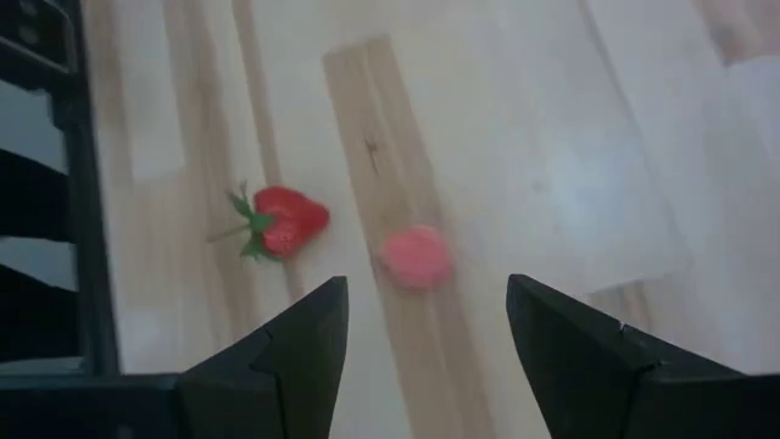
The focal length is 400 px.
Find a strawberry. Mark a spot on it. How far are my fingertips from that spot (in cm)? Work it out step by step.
Where the fingertips would meet: pixel (430, 289), depth ≈ 10.9 cm
Strawberry: pixel (288, 218), depth ≈ 17.3 cm
Forward = object depth - fingertip depth = 17.3 - 10.9 = 6.4 cm
Right of the fingertips ≈ -5.6 cm
Down from the fingertips ≈ -2.0 cm
Total distance = √(forward² + right² + down²) = √(6.4² + (-5.6)² + (-2.0)²) = 8.7 cm
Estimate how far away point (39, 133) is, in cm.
23.4
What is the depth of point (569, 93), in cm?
18.4
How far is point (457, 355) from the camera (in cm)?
17.5
